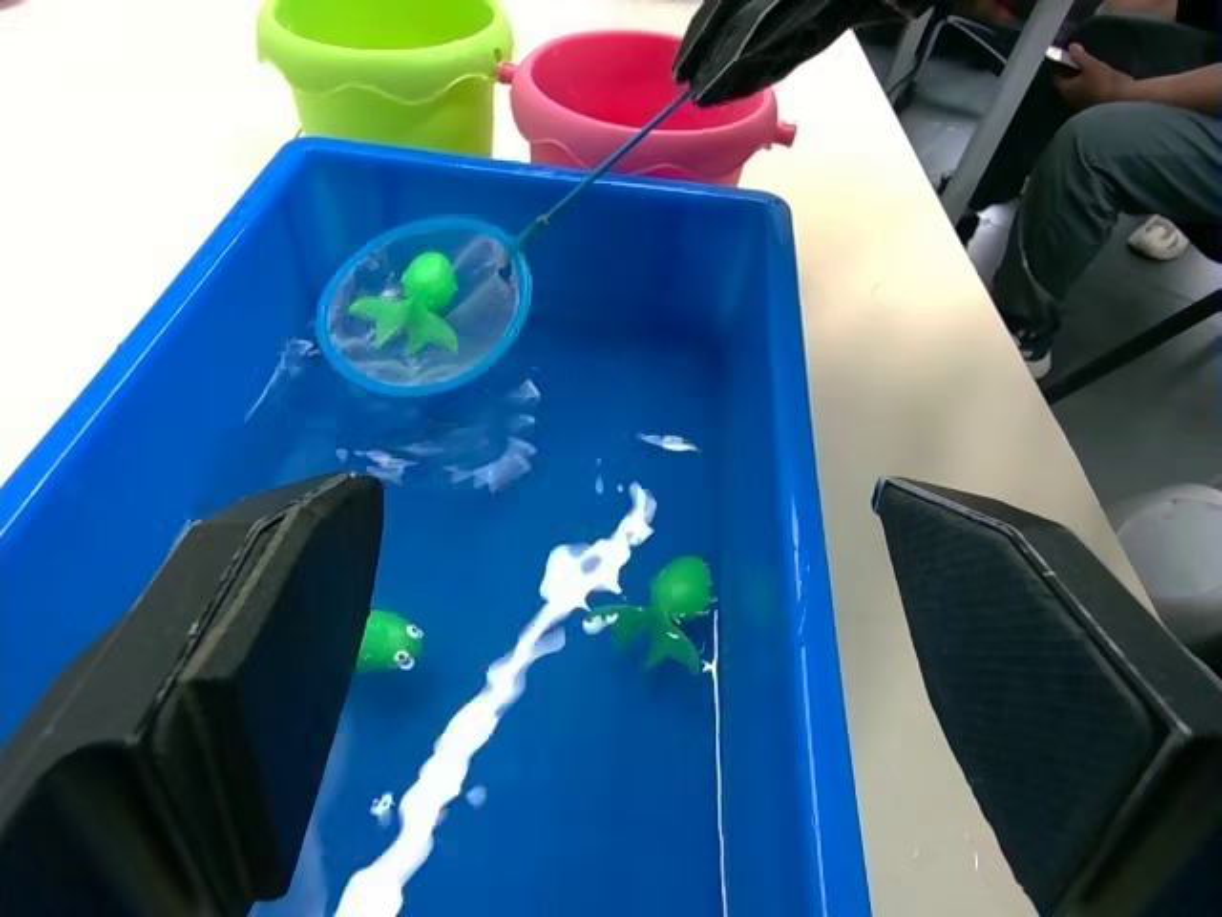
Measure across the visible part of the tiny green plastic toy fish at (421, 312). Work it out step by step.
Physical size ≈ 3.2 cm
Opposite edges: (376, 344), (455, 290)
Size in pixels = √((455 - 376)² + (344 - 290)²) = 96 px
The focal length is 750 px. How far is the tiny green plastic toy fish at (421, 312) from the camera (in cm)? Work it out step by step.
Distance = focal length × physical size / size in pixels = 750 × 3.2 / 96 = 25.0 cm
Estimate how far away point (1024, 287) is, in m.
1.044
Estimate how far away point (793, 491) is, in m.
0.180
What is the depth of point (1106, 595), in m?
0.066
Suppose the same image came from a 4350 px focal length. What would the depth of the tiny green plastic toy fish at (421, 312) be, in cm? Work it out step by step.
Distance = focal length × physical size / size in pixels = 4350 × 3.2 / 96 = 145.0 cm
